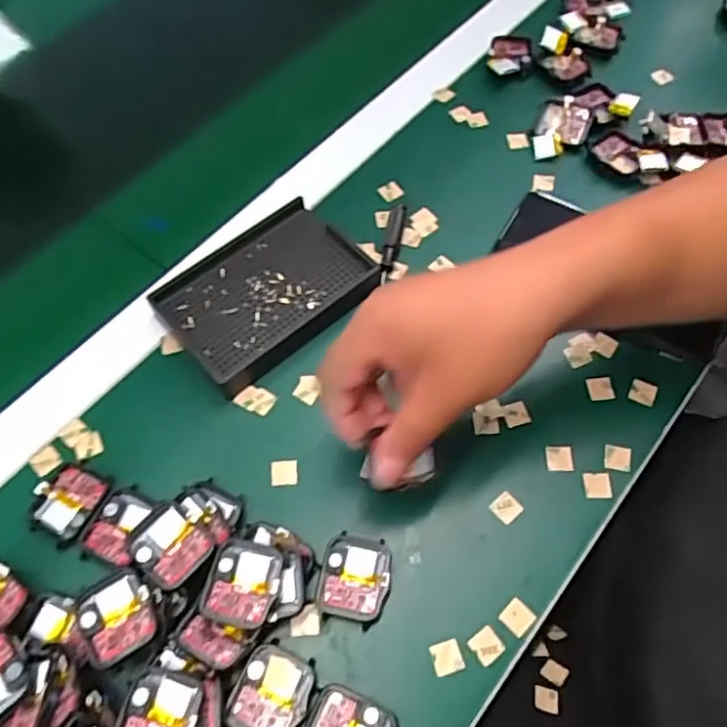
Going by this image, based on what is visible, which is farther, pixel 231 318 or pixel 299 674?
pixel 231 318

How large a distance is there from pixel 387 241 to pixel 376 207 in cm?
3.9

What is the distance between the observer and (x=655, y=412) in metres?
0.408

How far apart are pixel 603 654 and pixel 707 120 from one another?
1.388 ft

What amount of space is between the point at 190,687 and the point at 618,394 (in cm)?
30.7

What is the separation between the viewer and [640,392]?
1.360 feet

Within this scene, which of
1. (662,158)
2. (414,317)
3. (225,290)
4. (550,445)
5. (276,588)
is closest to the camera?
(414,317)

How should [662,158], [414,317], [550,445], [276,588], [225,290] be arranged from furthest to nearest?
[662,158]
[225,290]
[550,445]
[276,588]
[414,317]

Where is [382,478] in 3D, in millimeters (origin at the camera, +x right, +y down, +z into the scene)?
(10, 61, 335)

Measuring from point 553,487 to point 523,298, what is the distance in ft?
0.492

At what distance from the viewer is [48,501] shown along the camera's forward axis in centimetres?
37.9

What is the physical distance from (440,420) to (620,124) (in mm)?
350

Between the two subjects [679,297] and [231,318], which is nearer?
[679,297]

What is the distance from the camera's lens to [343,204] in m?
0.488

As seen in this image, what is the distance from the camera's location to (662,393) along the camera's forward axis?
0.414m

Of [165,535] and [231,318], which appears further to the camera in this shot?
[231,318]

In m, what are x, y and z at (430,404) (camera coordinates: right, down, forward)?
(0.033, 0.020, 0.312)

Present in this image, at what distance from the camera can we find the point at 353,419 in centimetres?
33.6

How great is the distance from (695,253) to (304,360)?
0.239 metres

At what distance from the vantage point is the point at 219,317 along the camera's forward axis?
43.3 centimetres

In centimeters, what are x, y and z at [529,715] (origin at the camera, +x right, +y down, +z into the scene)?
(11.1, 23.6, 42.5)

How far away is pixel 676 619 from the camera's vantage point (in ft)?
1.063

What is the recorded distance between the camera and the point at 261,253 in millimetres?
456
